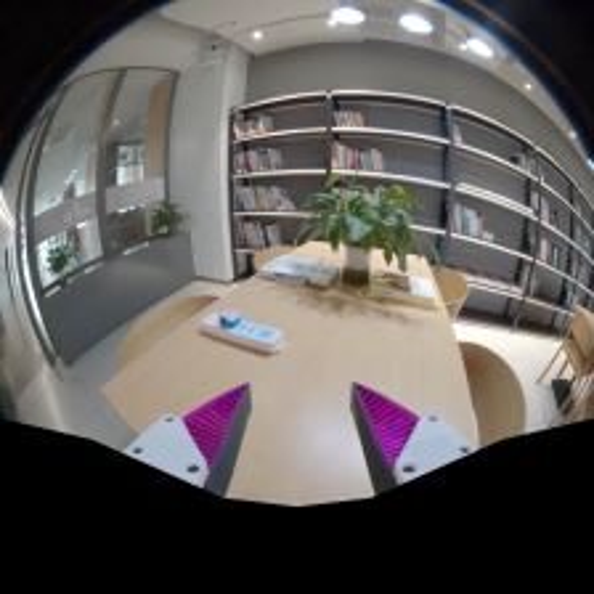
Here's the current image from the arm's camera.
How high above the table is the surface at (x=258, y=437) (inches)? Approximately 0.0 inches
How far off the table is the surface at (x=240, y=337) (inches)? Approximately 0.9 inches
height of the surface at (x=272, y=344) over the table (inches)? Approximately 1.0 inches
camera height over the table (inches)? Approximately 11.9 inches
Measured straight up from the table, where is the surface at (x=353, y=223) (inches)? Approximately 8.7 inches
